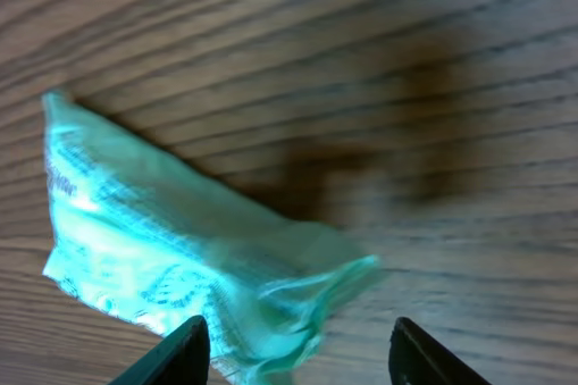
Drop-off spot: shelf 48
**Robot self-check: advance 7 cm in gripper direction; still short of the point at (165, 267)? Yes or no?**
No

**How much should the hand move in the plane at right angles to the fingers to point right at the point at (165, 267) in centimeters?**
4.3 cm to the left, 0.2 cm up

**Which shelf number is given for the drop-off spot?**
Shelf 48

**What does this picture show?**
It shows a close-up, slightly blurry view of a crumpled teal item on a brown wood-grain surface near a gripper.

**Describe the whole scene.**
A crumpled, light teal piece of thin material with darker markings lies on a brown surface with a wood-grain look. Two dark gripper fingertips reach in from the bottom edge. The picture is somewhat blurry, and a soft shadow falls across the surface.

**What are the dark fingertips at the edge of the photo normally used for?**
They are used for gripping and picking up objects.

